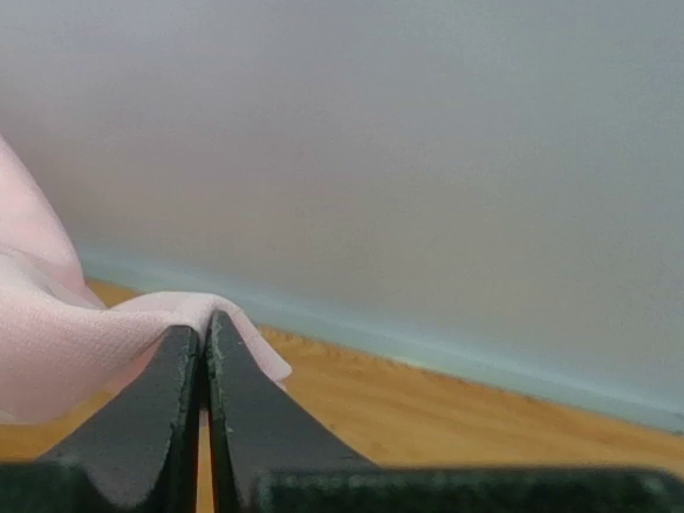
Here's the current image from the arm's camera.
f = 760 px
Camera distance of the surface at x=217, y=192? 71 cm
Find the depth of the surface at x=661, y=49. 53 cm
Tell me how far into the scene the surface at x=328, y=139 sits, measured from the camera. 64 cm
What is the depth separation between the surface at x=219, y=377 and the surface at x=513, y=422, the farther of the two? 67 cm
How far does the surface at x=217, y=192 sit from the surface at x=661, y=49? 38 cm
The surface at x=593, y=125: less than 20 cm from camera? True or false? false
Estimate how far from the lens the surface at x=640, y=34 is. 53 cm
